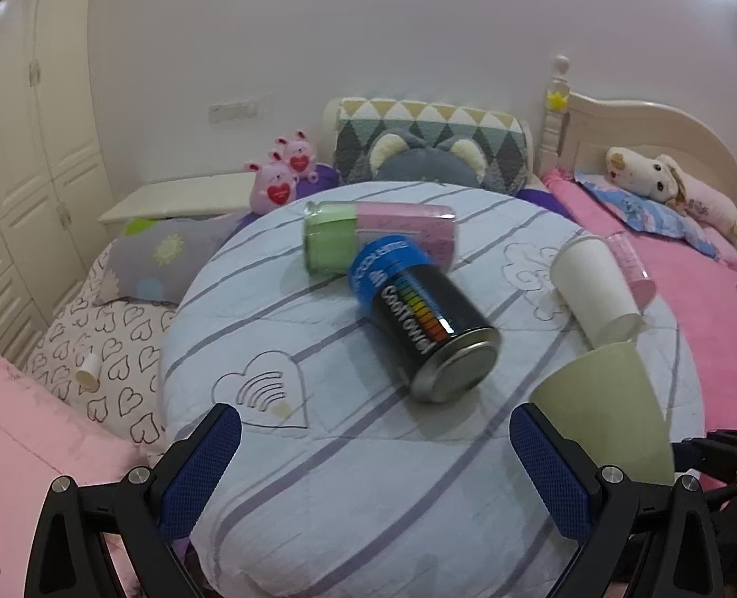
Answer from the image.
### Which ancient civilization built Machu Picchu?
The Inca

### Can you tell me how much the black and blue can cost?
No, I can't tell its price.

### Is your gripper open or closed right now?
My gripper is open, with its two fingers spread apart.

### Is it the case that the pink cup at [631, 272] is closer to the camera than the green cup at [608, 414]? (Y/N)
N

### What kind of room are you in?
I appear to be in a bedroom, with a pink-covered bed and pale cabinets in view.

